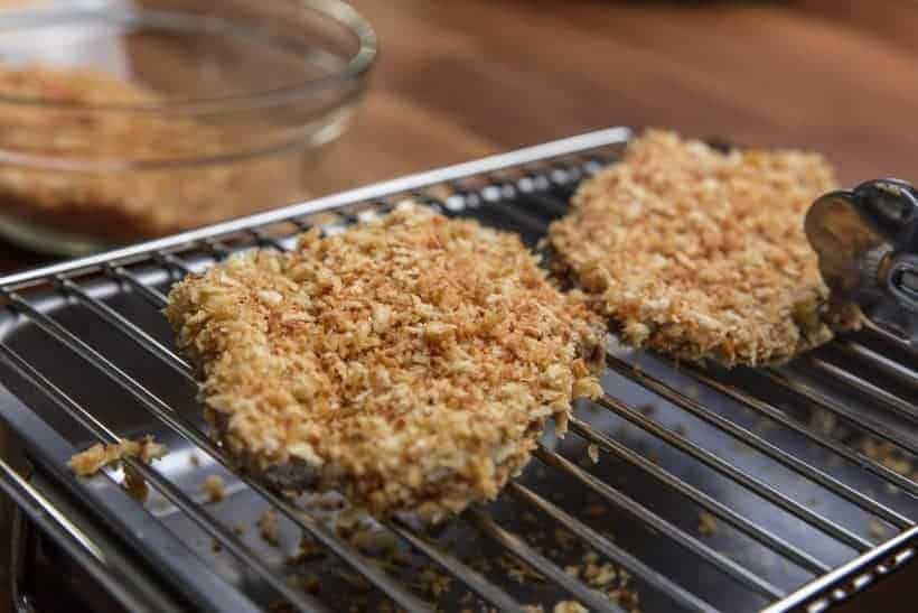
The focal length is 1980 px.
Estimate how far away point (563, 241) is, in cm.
61.9
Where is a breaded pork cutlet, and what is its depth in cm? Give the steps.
Pixel: (386, 360)
Edge pixels: (181, 346), (598, 363)
Apparent size = √((598 − 181)² + (363 − 346)²) = 417 px
Real size ≈ 11.0 cm
Distance from the camera = focal length × real size ÷ apparent size = 1980 × 11.0 ÷ 417 = 52.2 cm
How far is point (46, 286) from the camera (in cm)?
57.8
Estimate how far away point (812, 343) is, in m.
0.59
